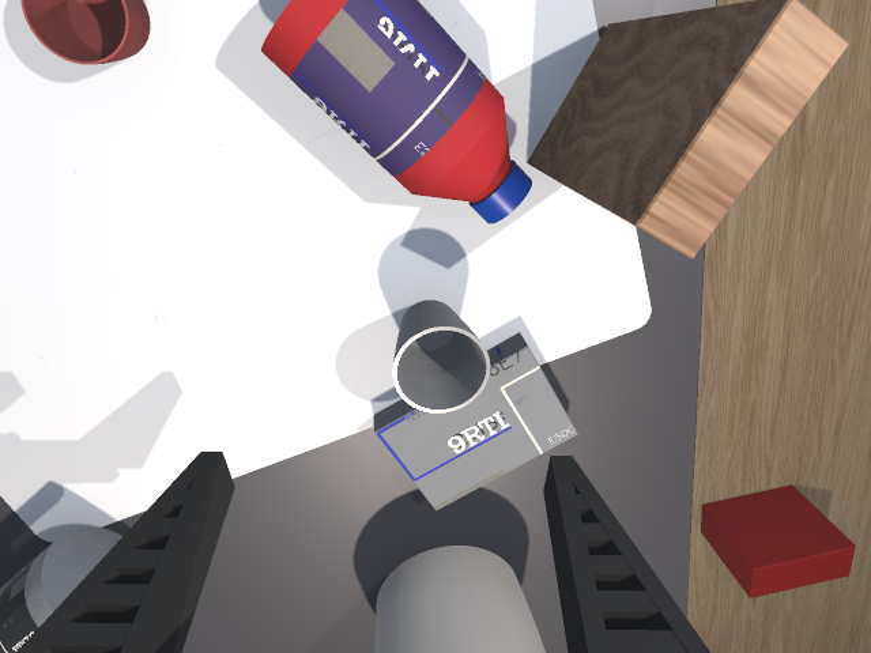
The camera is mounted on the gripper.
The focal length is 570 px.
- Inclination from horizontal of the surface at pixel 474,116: 26°
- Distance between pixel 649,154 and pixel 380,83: 4.2 inches
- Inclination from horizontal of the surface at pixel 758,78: 0°
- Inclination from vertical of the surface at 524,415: 90°
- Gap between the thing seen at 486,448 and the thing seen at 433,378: 0.5 inches
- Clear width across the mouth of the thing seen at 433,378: 1.8 inches
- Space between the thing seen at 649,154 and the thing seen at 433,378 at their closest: 3.3 inches
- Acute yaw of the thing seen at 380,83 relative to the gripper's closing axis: 44°
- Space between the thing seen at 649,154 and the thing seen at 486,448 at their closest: 3.6 inches
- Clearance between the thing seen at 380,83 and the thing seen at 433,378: 2.0 inches
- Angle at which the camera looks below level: 64°
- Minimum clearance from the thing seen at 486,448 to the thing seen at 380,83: 3.3 inches
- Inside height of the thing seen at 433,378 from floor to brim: 2.1 inches
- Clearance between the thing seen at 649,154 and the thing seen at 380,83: 0.3 inches
